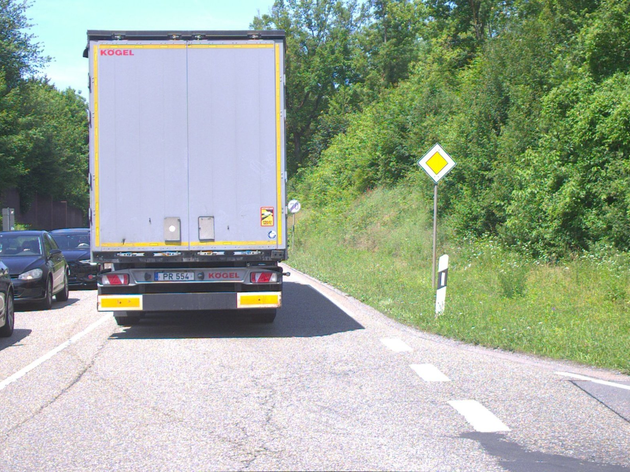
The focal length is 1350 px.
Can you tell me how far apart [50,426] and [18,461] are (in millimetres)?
1582

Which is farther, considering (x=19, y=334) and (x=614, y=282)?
(x=614, y=282)

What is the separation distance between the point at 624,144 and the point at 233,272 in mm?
10929

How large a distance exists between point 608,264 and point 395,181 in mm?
26820

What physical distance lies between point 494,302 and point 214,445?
605 inches

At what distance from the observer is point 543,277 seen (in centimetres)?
2798

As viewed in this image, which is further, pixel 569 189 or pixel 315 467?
pixel 569 189

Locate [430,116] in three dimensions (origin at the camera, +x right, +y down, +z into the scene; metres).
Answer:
(4.26, -4.38, 49.55)

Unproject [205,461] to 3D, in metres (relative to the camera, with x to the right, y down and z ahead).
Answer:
(-0.72, 1.48, 8.93)

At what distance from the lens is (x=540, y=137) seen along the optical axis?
108 feet

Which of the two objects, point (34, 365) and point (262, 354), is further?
point (262, 354)

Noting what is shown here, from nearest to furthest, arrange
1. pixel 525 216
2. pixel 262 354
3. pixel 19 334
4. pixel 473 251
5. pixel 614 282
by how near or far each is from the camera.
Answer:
pixel 262 354
pixel 19 334
pixel 614 282
pixel 525 216
pixel 473 251

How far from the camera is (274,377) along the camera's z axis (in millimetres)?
13697

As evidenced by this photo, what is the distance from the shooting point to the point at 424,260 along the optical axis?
39.0 meters

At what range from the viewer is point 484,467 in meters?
8.87

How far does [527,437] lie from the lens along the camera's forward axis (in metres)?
9.98

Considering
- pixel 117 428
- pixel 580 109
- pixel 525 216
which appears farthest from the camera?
pixel 525 216

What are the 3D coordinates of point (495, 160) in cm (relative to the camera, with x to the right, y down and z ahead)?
(486, -202, 3637)

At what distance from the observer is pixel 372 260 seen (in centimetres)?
4174

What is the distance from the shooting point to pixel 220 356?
15.7 meters

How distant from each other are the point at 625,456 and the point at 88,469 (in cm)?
369

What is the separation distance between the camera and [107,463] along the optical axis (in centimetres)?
876

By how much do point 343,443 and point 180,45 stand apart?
850 cm
